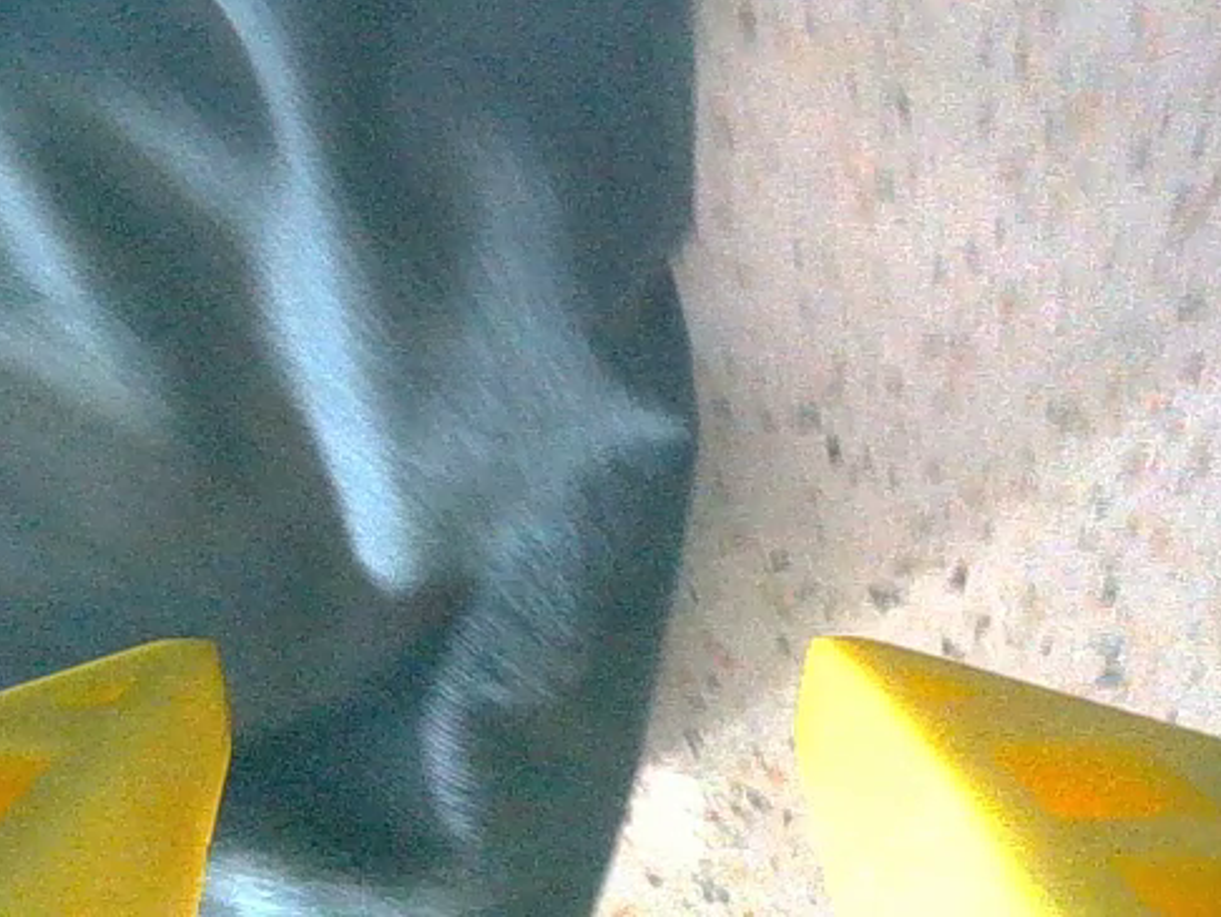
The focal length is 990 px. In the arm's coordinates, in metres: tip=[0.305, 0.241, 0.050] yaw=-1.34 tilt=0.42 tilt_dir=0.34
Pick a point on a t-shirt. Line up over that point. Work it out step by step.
T-shirt: pixel (192, 217)
Going straight down, the gripper lands at: (524, 574)
Error right in the image ≈ -0.040 m
Error up in the image ≈ 0.047 m
Image right, in the arm's axes = (cos(yaw), sin(yaw)) = (cos(-1.34), sin(-1.34)) = (0.229, -0.973)
Image up, in the arm's axes = (-sin(yaw), cos(yaw)) = (0.973, 0.229)
Move = error right × image right + error up × image up = -0.040 × (0.229, -0.973) + 0.047 × (0.973, 0.229) = (0.037, 0.050) m
Target = tip + move = (0.305, 0.241) + (0.037, 0.050) = (0.342, 0.291) m
Distance to move = √(0.037² + 0.050²) = 0.062 m
Lined up before moving (within 0.02 m)? 0.062 ≥ 0.02, so no
